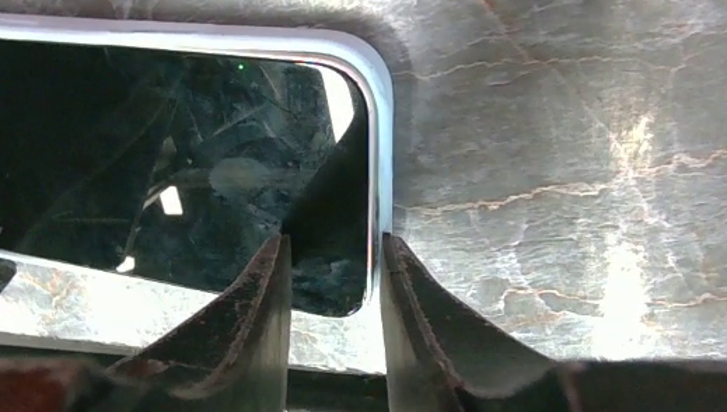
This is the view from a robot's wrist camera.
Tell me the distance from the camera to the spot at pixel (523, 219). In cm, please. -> approx. 14.9 cm
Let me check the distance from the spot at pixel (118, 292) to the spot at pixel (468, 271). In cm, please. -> approx. 12.2 cm
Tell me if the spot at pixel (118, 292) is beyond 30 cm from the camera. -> no
